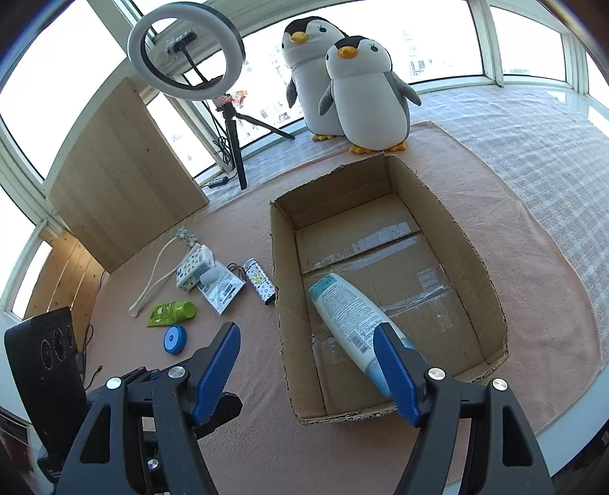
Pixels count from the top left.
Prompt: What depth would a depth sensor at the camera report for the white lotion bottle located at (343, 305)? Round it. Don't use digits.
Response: eight inches

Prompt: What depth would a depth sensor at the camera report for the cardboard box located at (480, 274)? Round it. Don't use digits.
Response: six inches

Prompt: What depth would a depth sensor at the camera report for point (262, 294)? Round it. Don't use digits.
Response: eleven inches

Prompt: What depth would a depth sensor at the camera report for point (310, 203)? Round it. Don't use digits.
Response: twelve inches

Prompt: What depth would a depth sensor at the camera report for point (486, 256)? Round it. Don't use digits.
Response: eight inches

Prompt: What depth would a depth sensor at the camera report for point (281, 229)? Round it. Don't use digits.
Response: eleven inches

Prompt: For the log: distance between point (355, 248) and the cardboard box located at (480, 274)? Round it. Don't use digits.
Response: six inches

